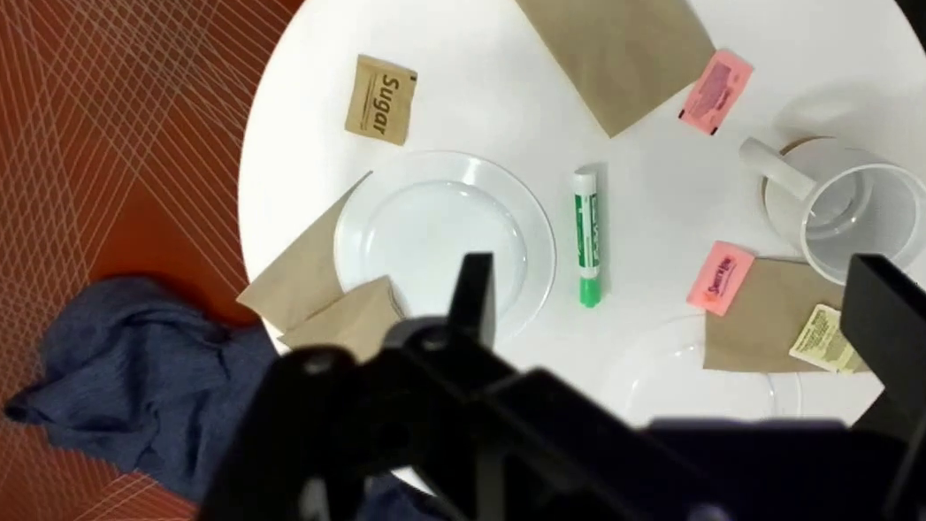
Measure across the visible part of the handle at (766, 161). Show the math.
Real size ≈ 6.1 cm
Opposite edges: (742, 146), (811, 191)
Apparent size = √((811 - 742)² + (191 - 146)²) = 82 px
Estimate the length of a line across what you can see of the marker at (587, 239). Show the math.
Real size ≈ 12.2 cm
Opposite edges: (583, 168), (592, 306)
Apparent size = √((592 - 583)² + (306 - 168)²) = 138 px
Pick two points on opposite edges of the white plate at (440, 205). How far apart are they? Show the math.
Real size ≈ 18.5 cm
Opposite edges: (343, 209), (555, 267)
Apparent size = √((555 - 343)² + (267 - 209)²) = 220 px
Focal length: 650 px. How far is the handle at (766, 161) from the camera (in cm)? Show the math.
Distance = focal length · real size / apparent size = 650 · 6.1 / 82 = 48.4 cm
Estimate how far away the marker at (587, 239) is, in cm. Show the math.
Distance = focal length · real size / apparent size = 650 · 12.2 / 138 = 57.5 cm
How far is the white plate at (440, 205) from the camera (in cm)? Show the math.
Distance = focal length · real size / apparent size = 650 · 18.5 / 220 = 54.7 cm
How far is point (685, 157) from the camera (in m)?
0.536
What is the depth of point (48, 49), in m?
0.772
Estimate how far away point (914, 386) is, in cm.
13.0
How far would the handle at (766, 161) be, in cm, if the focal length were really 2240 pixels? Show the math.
Distance = focal length · real size / apparent size = 2240 · 6.1 / 82 = 166.6 cm
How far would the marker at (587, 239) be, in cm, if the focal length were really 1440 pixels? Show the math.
Distance = focal length · real size / apparent size = 1440 · 12.2 / 138 = 127.3 cm
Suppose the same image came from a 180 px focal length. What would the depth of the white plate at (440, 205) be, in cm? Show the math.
Distance = focal length · real size / apparent size = 180 · 18.5 / 220 = 15.1 cm
